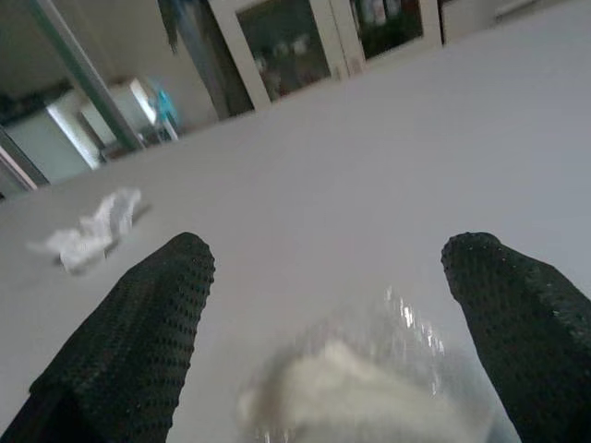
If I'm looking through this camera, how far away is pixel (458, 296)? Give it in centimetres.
9.8 cm.
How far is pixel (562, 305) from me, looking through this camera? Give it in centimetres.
6.3 cm.
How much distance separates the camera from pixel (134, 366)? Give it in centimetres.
6.1 cm.
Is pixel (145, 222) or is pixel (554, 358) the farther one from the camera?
Pixel (145, 222).
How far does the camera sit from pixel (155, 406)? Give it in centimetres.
6.6 cm.
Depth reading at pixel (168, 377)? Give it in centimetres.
7.1 cm.
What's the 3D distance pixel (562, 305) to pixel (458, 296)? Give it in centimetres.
3.6 cm.
